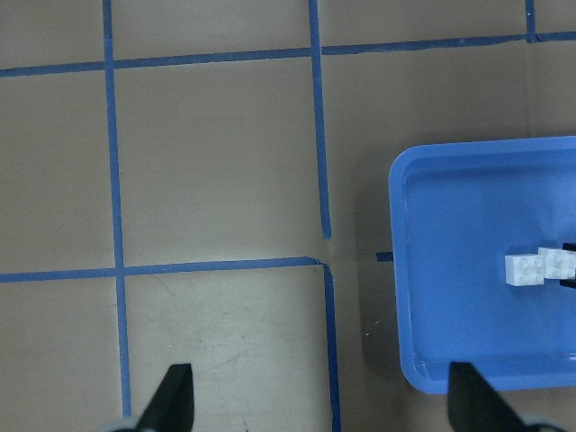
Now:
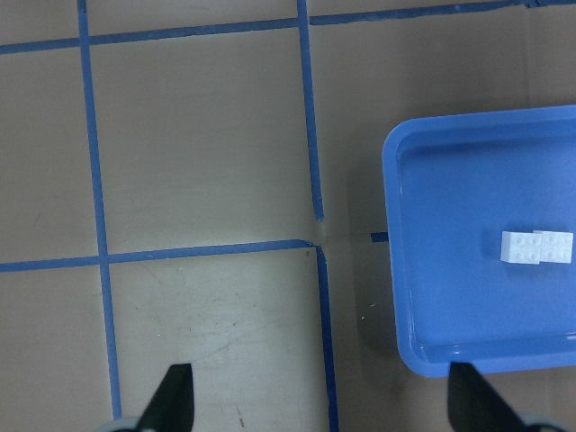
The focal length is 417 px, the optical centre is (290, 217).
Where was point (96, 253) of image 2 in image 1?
[113, 265]
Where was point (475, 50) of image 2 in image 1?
[478, 81]
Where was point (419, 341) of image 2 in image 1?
[421, 358]
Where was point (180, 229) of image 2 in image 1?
[194, 244]
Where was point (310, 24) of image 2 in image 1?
[322, 54]
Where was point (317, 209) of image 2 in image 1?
[325, 228]
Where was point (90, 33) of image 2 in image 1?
[115, 58]
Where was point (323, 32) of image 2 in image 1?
[335, 62]
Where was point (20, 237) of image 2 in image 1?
[41, 248]
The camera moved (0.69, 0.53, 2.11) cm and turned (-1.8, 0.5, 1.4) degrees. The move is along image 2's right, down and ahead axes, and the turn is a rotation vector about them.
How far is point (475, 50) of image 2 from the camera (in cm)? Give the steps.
In image 1: (478, 81)
Lens distortion: small
Without the rotation = (478, 81) rotated by (1.8, -0.5, -1.4) degrees = (472, 62)
Shift in y = 62 - 50 = 12 px
Pixels from centre = 62 - 217 = -155 px
Depth = (focal length * move down - pixels from centre * move ahead) / shift = (417 * 0.53 - (-155) * 2.11) / 12 = (221.01 - (-327.05)) / 12 = 548.06 / 12 = 45.7 cm
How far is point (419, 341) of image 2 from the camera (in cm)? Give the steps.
In image 1: (421, 358)
Lens distortion: small
Without the rotation = (421, 358) rotated by (1.8, -0.5, -1.4) degrees = (419, 340)
Shift in y = 340 - 341 = -1 px, too small to triangulate
Estimated depth ~ 45.8 cm
